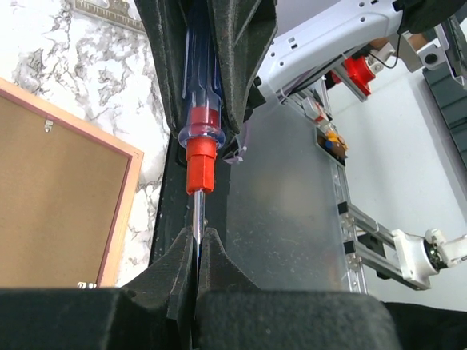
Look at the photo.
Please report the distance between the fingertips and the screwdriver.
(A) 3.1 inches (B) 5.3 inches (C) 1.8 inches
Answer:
(C)
